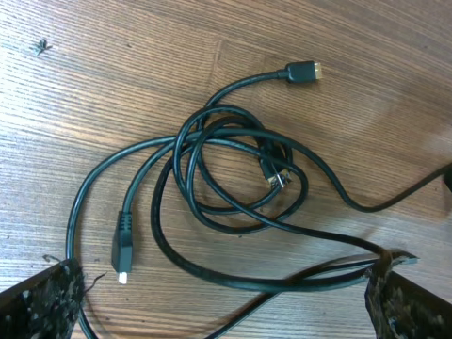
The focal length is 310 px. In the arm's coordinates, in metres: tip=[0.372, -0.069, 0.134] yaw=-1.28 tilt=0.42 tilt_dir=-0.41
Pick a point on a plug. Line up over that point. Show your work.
Plug: at (122, 234)
Spot straight below the gripper: (175, 188)
Error right in the image ≈ -0.039 m
Error up in the image ≈ -0.029 m
Image right, in the arm's axes = (cos(yaw), sin(yaw)) = (cos(-1.28), sin(-1.28)) = (0.287, -0.958)
Image up, in the arm's axes = (-sin(yaw), cos(yaw)) = (0.958, 0.287)
Move = error right × image right + error up × image up = -0.039 × (0.287, -0.958) + (-0.029) × (0.958, 0.287) = (-0.039, 0.029) m
Target = tip + move = (0.372, -0.069) + (-0.039, 0.029) = (0.333, -0.040) m
Length of the move = √((-0.039)² + 0.029²) = 0.049 m
Lined up already (within 0.02 m)? 0.049 ≥ 0.02, so no
